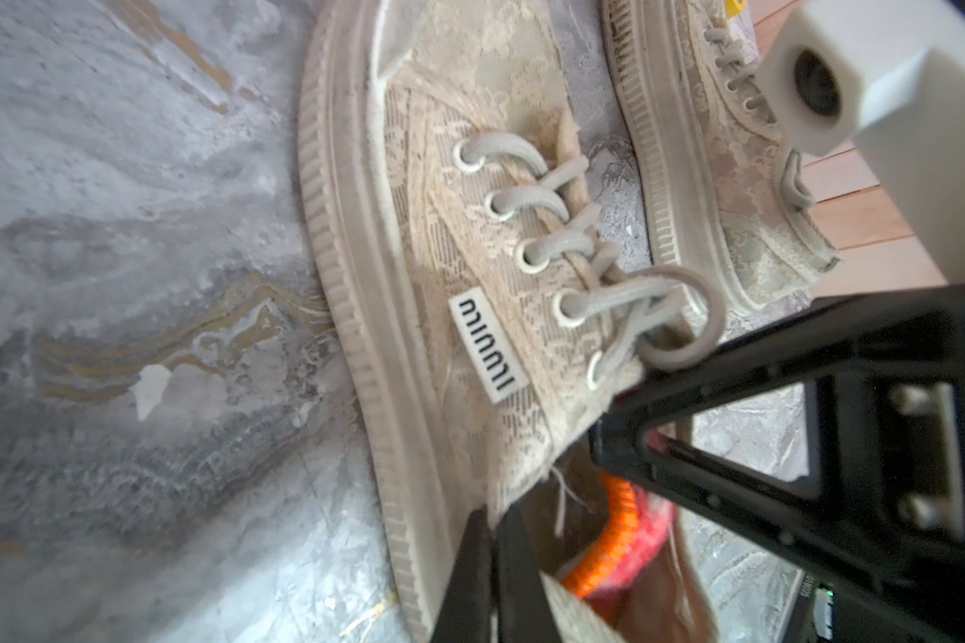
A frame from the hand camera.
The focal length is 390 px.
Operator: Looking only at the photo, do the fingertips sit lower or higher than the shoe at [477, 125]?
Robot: Lower.
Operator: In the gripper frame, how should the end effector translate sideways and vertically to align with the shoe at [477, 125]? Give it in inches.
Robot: Left 0.2 in / up 3.1 in.
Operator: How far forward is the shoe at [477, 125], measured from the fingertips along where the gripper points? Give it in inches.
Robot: 3.0 in.
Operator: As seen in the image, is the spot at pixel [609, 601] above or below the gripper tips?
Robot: Below.
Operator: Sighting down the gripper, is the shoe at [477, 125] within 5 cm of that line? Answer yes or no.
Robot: No.
